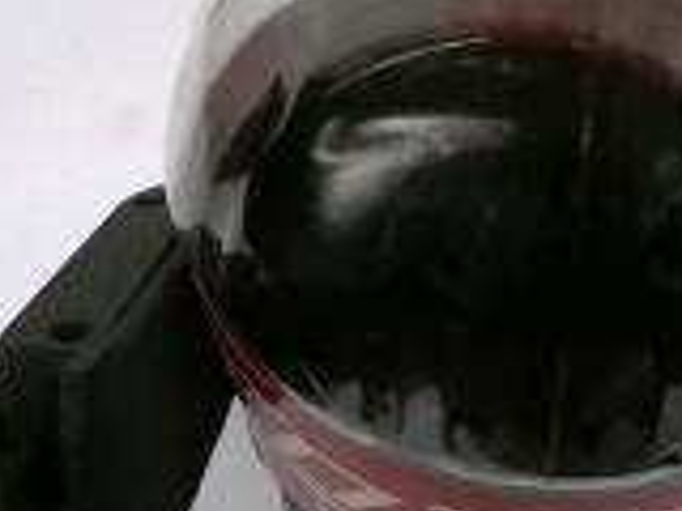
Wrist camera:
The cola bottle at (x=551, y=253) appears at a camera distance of 7 centimeters.
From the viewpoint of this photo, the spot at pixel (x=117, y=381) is 8 centimeters away.
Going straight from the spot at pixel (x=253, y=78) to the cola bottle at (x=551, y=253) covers 3 centimeters.
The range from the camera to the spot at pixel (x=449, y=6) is 7 centimeters.
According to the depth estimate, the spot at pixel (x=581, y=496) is 7 centimeters from the camera.
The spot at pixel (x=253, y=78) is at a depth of 7 centimeters.
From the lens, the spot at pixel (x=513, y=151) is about 6 centimeters away.
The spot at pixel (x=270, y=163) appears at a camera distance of 7 centimeters.
